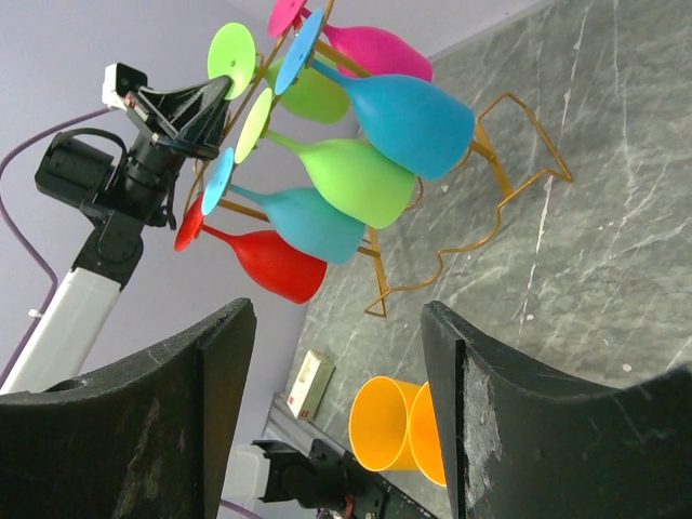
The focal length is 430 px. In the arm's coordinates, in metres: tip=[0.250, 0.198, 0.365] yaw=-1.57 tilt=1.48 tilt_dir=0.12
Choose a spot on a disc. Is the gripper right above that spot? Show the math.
Disc: at (231, 56)
Where the gripper would land: right of the picture
Offset right in the picture: about -0.182 m
Offset up in the picture: about 0.341 m
Picture right, in the arm's axes = (cos(yaw), sin(yaw)) = (cos(-1.57), sin(-1.57)) = (0.001, -1.000)
Picture up, in the arm's axes = (-sin(yaw), cos(yaw)) = (1.000, 0.001)
Move = offset right * picture right + offset up * picture up = -0.182 * (0.001, -1.000) + 0.341 * (1.000, 0.001) = (0.341, 0.182) m
Goal = tip + move = (0.250, 0.198) + (0.341, 0.182) = (0.591, 0.380) m
Length of the move = sqrt(0.341^2 + 0.182^2) = 0.387 m
Lined up (within 0.02 m)? 0.387 >= 0.02, so no
